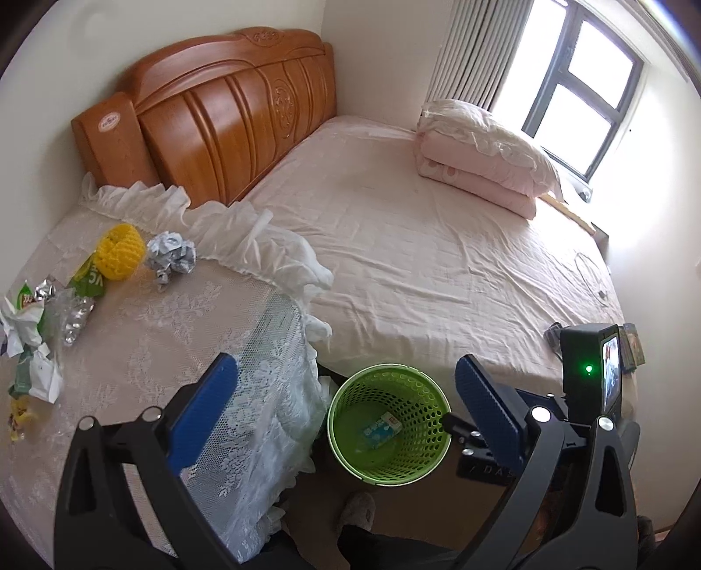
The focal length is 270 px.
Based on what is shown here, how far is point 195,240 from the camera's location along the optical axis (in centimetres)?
32.0

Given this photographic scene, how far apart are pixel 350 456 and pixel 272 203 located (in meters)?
0.82

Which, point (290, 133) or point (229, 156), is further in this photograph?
point (290, 133)

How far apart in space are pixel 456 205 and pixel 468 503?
1.29 m

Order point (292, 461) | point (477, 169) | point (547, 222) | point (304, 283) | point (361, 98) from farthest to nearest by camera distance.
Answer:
point (361, 98) → point (547, 222) → point (477, 169) → point (292, 461) → point (304, 283)

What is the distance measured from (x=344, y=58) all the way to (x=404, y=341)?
1.63 metres

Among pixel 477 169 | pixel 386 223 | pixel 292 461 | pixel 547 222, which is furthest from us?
pixel 547 222

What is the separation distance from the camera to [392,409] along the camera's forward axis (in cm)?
72.3

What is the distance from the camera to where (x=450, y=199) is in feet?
3.47

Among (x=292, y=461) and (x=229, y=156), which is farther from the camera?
(x=229, y=156)

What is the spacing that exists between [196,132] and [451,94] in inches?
70.69

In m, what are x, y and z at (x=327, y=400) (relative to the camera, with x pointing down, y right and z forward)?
(0.266, -0.042, 0.590)

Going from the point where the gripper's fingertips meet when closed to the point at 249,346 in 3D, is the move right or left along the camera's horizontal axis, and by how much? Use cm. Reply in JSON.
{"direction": "left", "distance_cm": 10.0}

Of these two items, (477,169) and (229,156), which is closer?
(229,156)

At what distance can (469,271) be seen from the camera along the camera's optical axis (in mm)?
819

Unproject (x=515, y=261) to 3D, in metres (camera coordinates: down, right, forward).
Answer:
(-0.095, 0.657, 0.899)

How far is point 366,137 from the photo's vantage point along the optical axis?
129.4 centimetres

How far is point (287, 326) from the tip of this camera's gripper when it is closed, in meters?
0.19

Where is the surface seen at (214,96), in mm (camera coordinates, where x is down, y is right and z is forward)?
(-540, -376, 562)

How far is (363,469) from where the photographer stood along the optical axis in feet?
1.97

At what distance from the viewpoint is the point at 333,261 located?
74.9 centimetres

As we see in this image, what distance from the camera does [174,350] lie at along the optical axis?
23.8cm

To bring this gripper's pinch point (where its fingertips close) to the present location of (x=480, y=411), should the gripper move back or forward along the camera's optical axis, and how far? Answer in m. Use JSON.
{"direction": "back", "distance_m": 0.044}

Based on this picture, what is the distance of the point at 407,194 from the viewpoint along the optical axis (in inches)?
40.31

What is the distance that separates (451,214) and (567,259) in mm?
698

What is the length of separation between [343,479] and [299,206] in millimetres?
1000

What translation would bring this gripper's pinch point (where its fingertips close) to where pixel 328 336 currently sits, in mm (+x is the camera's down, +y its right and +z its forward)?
(46, -27, 300)
